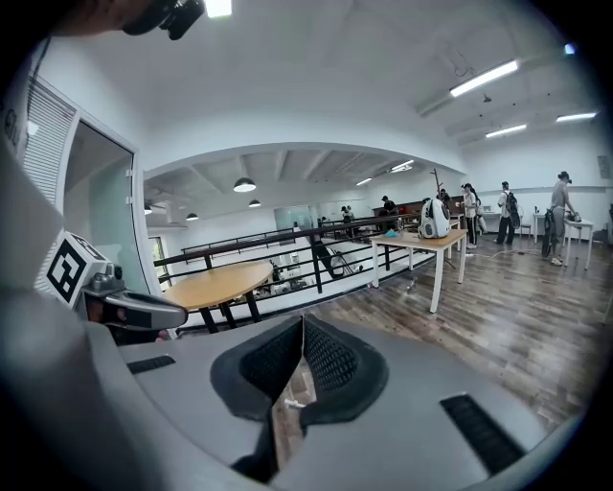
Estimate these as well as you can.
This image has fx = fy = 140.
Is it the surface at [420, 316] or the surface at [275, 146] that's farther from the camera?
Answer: The surface at [275, 146] is the more distant one.
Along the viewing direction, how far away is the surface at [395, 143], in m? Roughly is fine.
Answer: Somewhere near 2.1 m.
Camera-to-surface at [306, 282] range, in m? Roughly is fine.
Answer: Close to 2.2 m.
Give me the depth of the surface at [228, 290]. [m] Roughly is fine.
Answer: Maybe 0.9 m.
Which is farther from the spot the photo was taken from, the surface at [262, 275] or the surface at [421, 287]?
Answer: I'd go with the surface at [421, 287].
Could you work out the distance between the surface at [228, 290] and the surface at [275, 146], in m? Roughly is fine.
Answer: Roughly 1.8 m.
